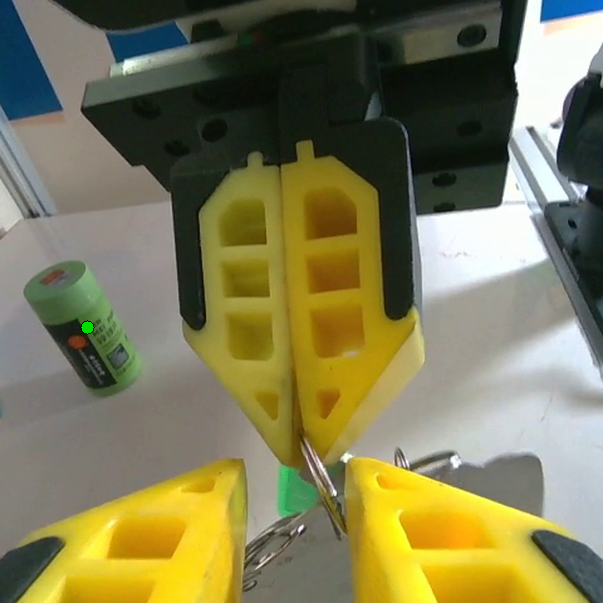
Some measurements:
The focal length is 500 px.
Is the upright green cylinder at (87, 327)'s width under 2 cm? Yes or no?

no

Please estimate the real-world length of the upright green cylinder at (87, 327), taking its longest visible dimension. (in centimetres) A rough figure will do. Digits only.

12

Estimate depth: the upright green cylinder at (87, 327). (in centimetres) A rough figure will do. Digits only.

37

